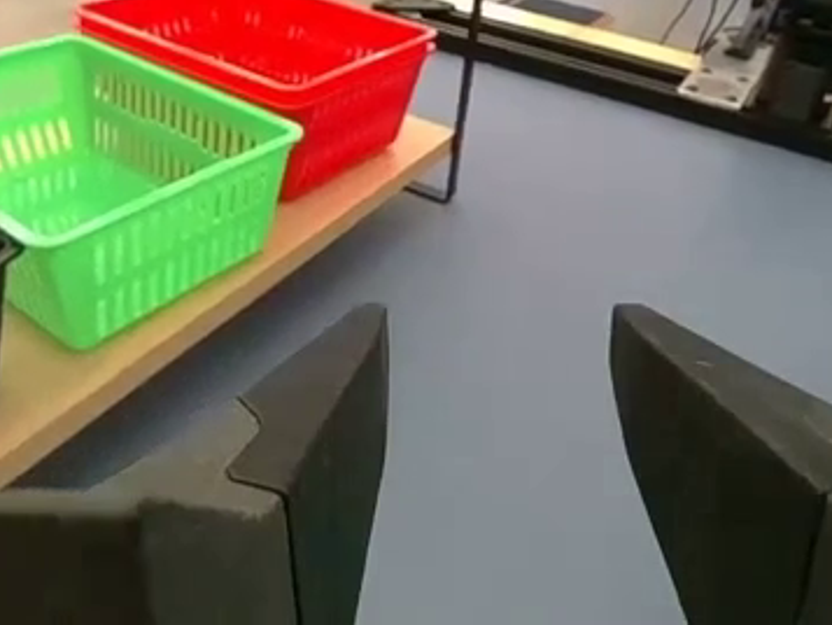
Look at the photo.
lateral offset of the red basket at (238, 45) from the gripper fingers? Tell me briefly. Probably 12.1 centimeters left.
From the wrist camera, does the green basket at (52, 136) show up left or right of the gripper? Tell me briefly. That's left.
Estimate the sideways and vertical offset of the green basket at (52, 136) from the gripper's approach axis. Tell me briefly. Shift 19.3 centimeters left and 3.6 centimeters down.
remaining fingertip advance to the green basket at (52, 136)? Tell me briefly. Around 26.3 centimeters forward.
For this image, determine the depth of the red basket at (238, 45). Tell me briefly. The red basket at (238, 45) sits about 44.7 centimeters away.
